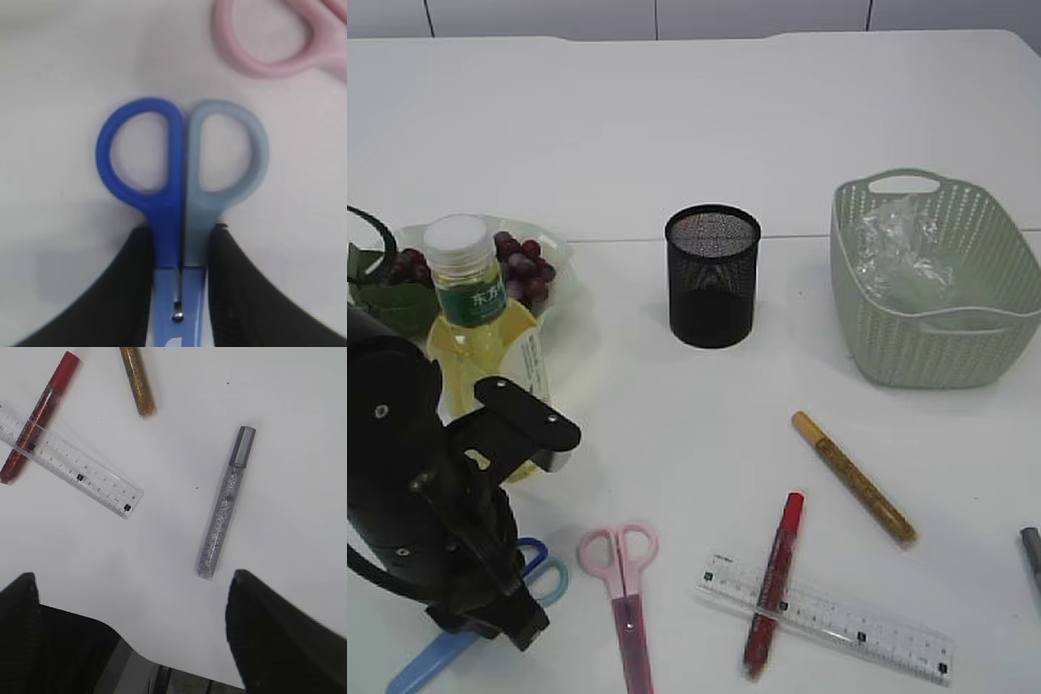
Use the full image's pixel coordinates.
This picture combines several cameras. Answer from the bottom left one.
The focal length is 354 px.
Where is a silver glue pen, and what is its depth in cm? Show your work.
Pixel: (225, 503)
Opposite edges: (202, 577), (248, 427)
Size in the image = sqrt((248 - 202)^2 + (577 - 427)^2) = 157 px
Actual size: about 12.9 cm
Distance = focal length * actual size / size in the image = 354 * 12.9 / 157 = 29.1 cm
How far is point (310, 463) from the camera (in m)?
0.29
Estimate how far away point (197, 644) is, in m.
0.32
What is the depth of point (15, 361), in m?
0.32
